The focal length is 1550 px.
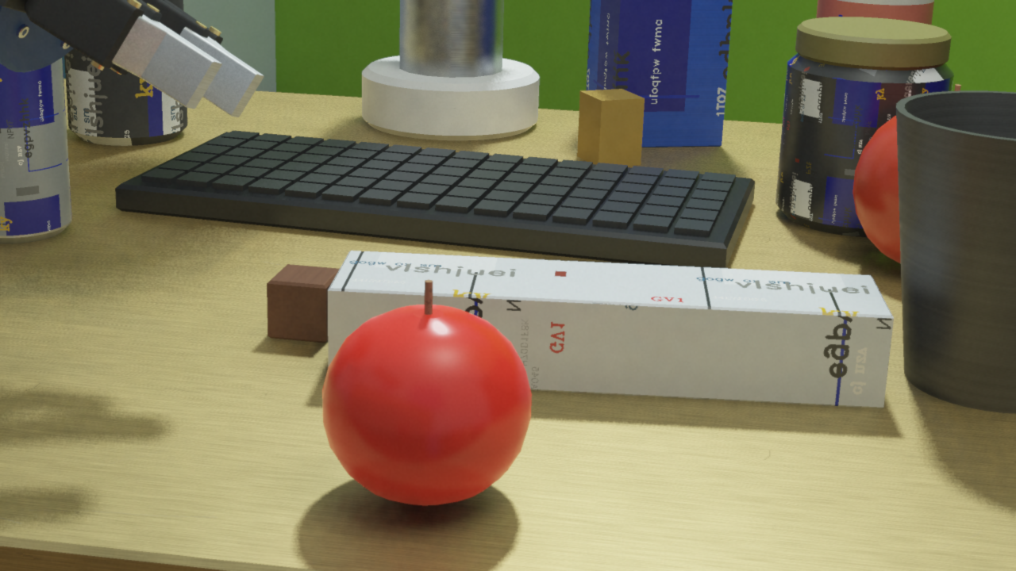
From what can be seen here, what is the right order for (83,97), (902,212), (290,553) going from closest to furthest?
(290,553)
(902,212)
(83,97)

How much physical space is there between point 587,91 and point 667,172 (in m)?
0.110

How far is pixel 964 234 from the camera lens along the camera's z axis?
531 millimetres

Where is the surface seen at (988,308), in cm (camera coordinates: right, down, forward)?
(16.7, 0.8, 53.7)

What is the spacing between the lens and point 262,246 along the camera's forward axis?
2.352 feet

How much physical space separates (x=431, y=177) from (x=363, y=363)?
0.345 meters

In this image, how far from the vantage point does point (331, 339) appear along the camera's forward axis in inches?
21.88

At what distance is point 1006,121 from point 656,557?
0.834ft

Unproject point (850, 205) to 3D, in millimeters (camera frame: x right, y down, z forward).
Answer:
(167, -39, 752)

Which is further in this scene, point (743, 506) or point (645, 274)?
point (645, 274)

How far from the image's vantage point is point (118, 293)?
0.647m

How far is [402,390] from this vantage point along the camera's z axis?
1.434 ft

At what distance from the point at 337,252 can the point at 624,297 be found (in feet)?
0.661

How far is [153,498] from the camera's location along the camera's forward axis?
1.530 ft

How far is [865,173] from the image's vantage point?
0.694 m

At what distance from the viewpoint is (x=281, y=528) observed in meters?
0.450

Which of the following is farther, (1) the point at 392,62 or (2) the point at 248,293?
(1) the point at 392,62
